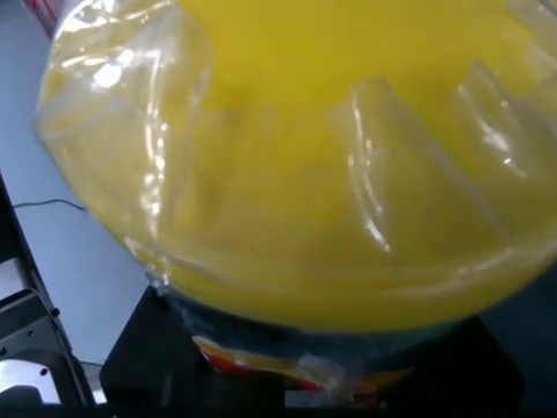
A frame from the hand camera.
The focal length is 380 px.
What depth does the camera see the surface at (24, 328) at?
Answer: Roughly 16.6 inches from the viewpoint.
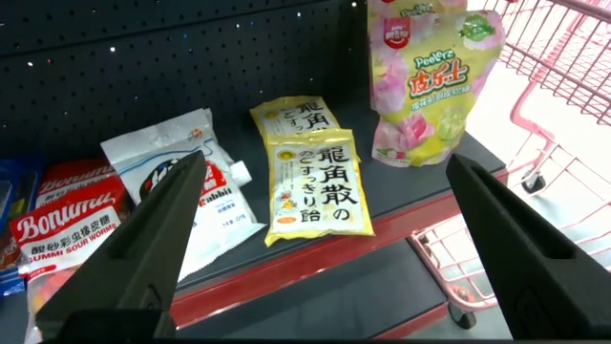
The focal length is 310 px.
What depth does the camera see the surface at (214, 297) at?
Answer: Roughly 14.0 inches from the viewpoint.
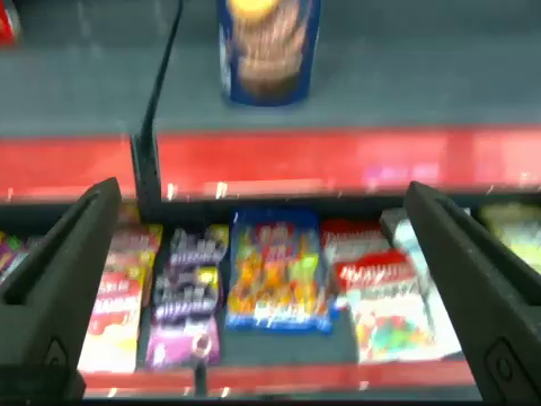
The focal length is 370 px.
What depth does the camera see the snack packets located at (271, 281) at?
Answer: Roughly 23.0 inches from the viewpoint.
